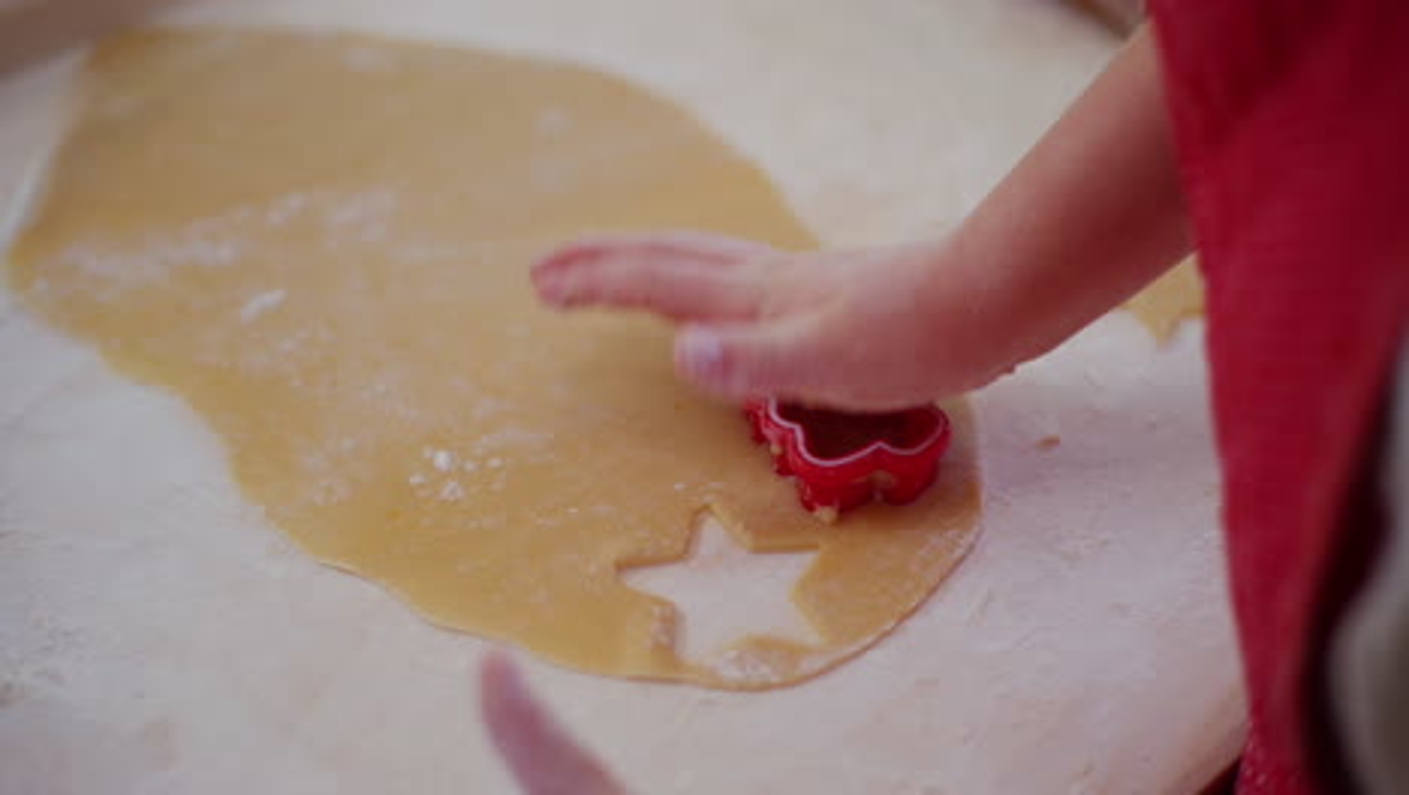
If you measured straight from the red cookie cutter at 850,453 to the star shape in dough at 727,591 with a ruler, what would you get? (in cm) A rough figure will do. Spell it out.
Five centimetres
